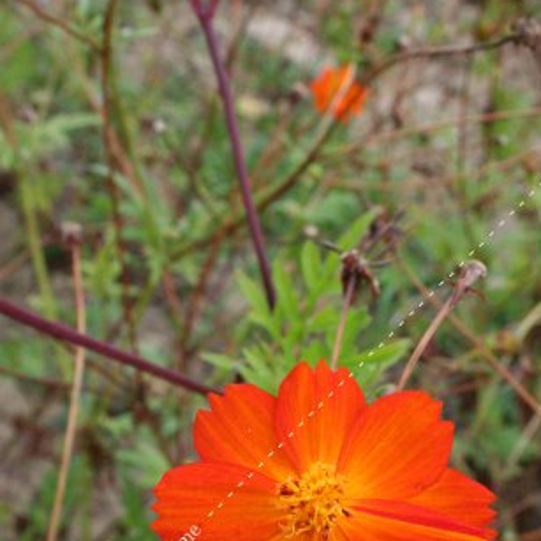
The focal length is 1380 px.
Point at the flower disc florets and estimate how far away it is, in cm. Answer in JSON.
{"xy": [312, 501], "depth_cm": 25.0}
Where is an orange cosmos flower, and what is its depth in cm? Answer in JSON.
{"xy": [323, 527], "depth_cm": 24.8}
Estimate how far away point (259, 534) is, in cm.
24.4
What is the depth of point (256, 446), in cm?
24.4
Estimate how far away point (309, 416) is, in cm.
24.1
